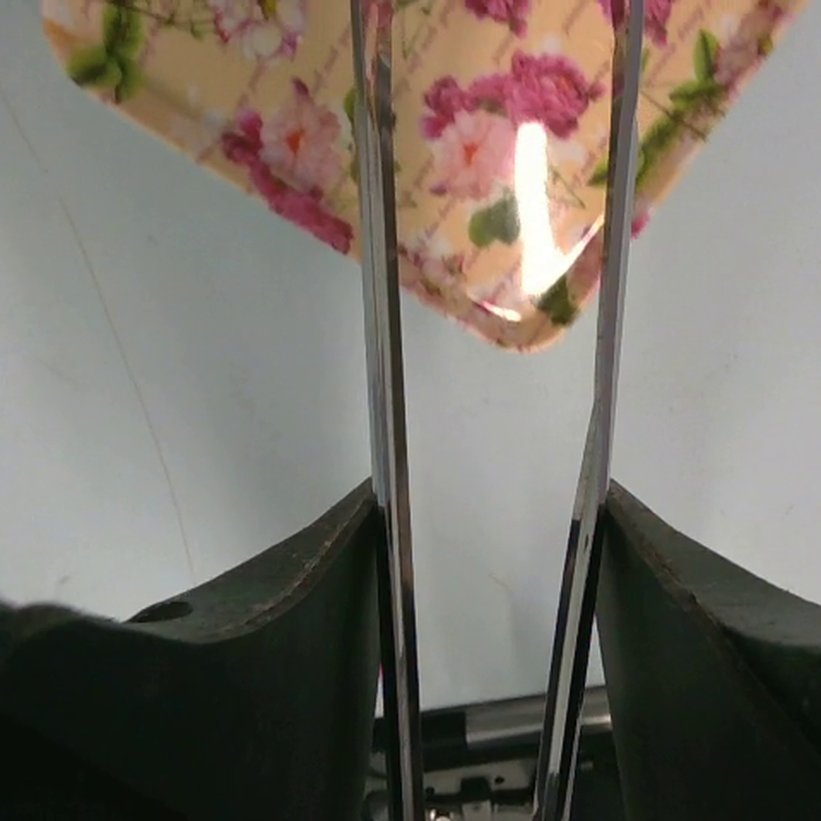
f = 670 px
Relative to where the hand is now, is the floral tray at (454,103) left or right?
left
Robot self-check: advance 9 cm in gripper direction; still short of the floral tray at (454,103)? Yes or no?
yes
